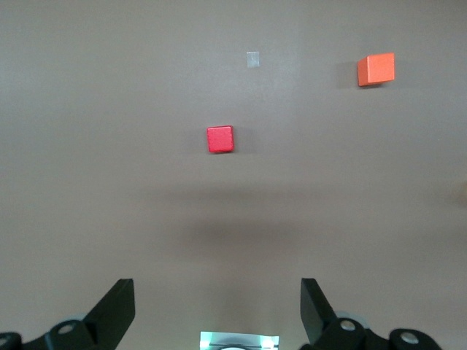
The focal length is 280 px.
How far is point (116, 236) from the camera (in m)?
0.660
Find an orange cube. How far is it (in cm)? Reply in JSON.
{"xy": [376, 69], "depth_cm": 53.6}
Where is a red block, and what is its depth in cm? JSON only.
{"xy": [220, 135], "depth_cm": 56.2}
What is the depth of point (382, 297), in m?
0.672
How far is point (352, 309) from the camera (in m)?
0.681
